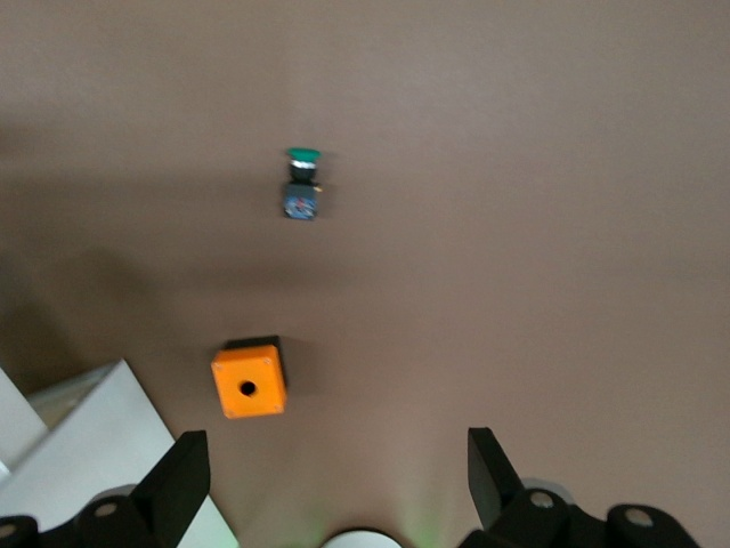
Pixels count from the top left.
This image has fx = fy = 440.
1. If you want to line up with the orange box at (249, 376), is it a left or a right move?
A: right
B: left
B
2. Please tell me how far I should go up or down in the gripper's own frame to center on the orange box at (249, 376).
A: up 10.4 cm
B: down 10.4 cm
B
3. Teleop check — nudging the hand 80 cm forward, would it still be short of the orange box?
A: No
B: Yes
A
